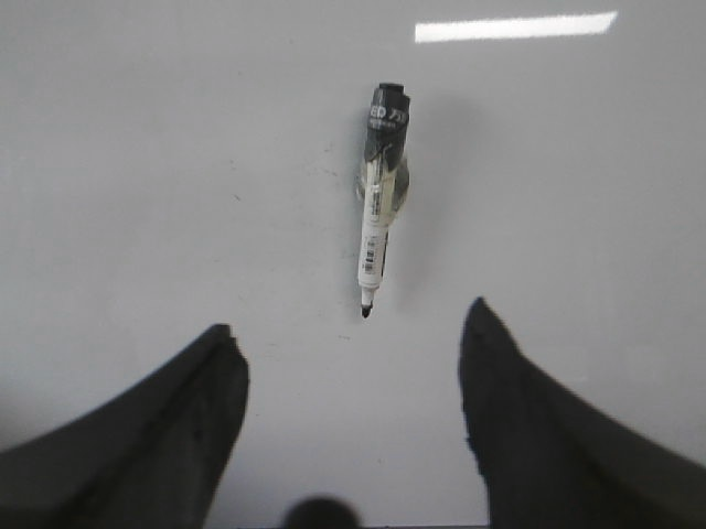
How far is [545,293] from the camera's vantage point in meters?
0.333

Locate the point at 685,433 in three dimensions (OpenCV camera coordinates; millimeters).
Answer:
(219, 126, 361)

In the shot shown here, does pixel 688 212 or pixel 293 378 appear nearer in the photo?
pixel 688 212

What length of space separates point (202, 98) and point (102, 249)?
0.113m

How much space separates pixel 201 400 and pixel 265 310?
24.6 centimetres

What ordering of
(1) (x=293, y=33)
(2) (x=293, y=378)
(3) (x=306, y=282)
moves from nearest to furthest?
(1) (x=293, y=33) < (3) (x=306, y=282) < (2) (x=293, y=378)

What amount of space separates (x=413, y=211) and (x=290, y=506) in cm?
23.8

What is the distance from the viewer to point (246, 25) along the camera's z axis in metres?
0.289

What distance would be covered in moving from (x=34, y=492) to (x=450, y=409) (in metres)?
0.326

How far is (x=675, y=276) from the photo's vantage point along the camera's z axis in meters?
0.326

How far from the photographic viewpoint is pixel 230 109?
30.4 centimetres

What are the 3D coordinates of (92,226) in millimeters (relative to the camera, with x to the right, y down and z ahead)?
(-157, -9, 328)

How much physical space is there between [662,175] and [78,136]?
0.329m

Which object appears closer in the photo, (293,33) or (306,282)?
(293,33)

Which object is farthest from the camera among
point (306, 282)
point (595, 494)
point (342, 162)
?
point (306, 282)

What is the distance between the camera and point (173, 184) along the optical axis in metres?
0.319

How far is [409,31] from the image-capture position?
288 millimetres

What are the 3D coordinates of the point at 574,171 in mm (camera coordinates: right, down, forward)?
(124, -40, 308)

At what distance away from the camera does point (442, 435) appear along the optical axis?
37.0 cm

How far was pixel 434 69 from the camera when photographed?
0.963ft

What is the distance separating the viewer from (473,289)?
33.3 centimetres

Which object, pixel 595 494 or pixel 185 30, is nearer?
pixel 595 494

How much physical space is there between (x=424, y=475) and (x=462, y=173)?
0.214 meters
